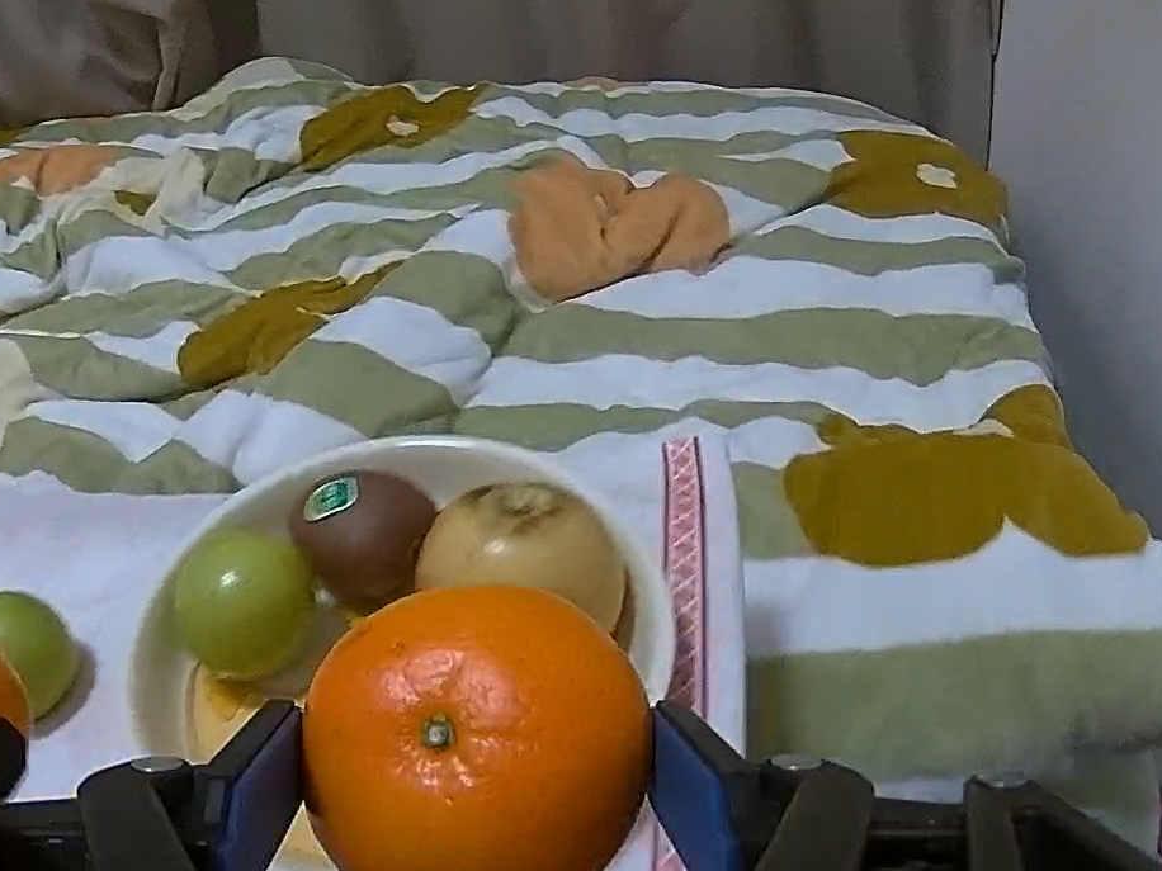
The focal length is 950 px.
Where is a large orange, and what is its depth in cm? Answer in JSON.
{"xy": [472, 730], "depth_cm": 12.2}
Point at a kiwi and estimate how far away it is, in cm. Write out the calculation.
Location: (360, 524)
Edge pixels: (335, 596), (378, 471)
Size in the image = √((378 − 335)² + (596 − 471)²) = 132 px
Real size ≈ 5.1 cm
Distance from the camera = focal length × real size / size in the image = 950 × 5.1 / 132 = 36.7 cm
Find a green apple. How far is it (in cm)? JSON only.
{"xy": [14, 621], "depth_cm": 34.5}
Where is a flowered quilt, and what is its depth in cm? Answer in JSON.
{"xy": [282, 266], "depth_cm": 94.6}
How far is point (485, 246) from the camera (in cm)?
83.5
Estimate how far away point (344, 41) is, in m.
1.359
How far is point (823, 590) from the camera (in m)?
0.501
